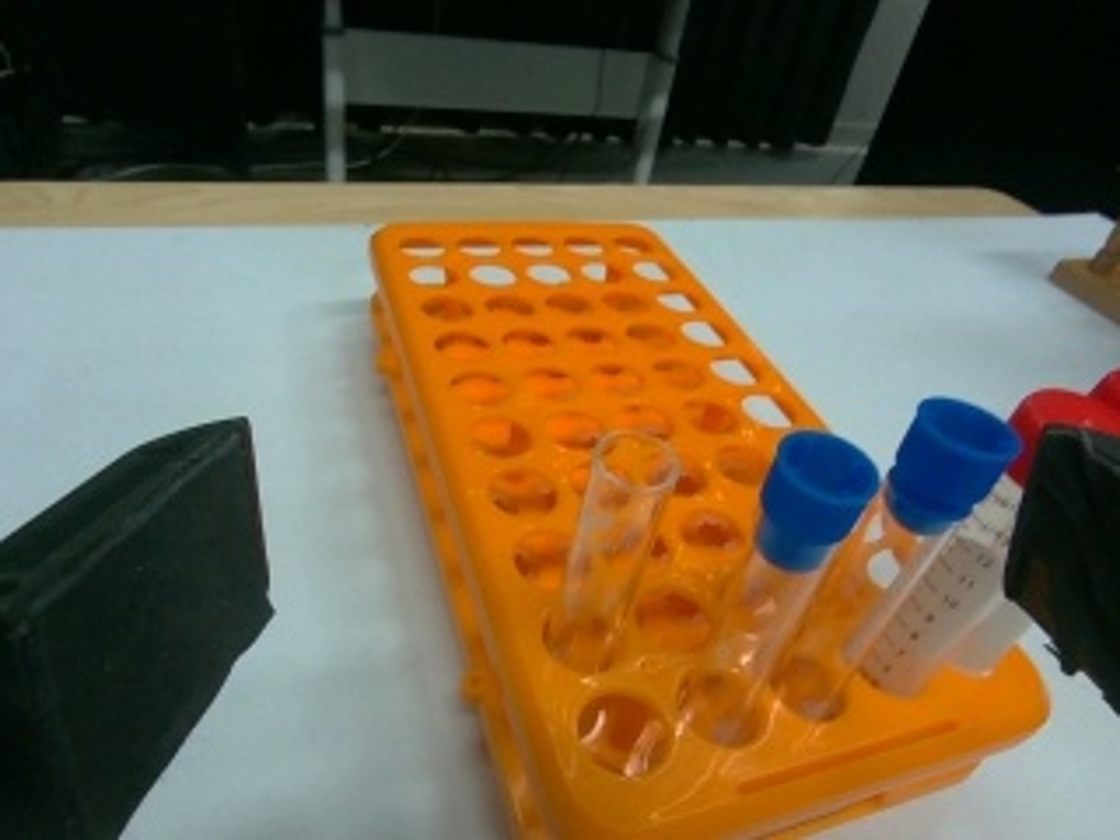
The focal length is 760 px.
Suppose the image were accidentally flipped horizontally. Would the test tube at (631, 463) then show up to the left or right of the blue cap at (817, 488)? right
If you stood in front of the camera facing into its lens, which hand would be on the side of the blue cap at (817, 488): right or left? left
